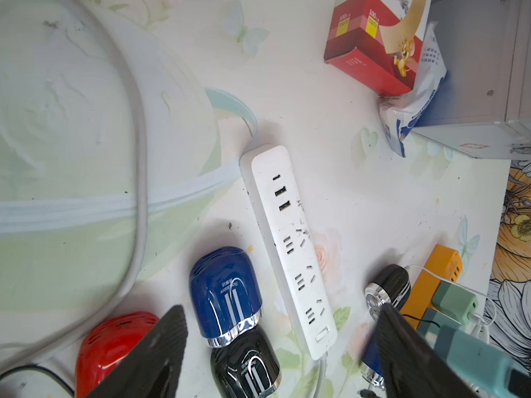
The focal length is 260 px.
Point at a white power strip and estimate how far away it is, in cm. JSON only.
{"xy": [265, 163], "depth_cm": 22.6}
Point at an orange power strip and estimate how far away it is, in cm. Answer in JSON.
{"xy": [444, 261], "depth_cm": 42.9}
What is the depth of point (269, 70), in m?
0.248
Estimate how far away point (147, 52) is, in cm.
19.3
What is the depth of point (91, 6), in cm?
17.2
